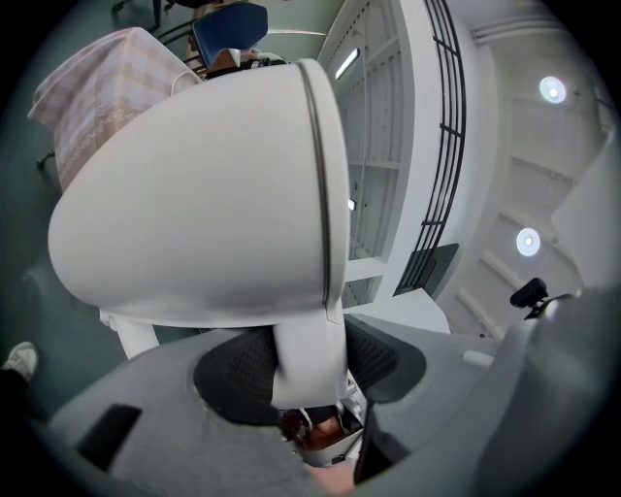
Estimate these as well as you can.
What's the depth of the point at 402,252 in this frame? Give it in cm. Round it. The camera is 213cm from the point at 402,252.
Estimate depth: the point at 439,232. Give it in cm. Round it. Estimated at 232cm.
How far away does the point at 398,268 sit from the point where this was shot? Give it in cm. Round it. 231cm.
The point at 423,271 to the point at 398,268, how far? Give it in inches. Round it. ~47in
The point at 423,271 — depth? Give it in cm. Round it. Close to 284cm.
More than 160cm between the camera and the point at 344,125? Yes.
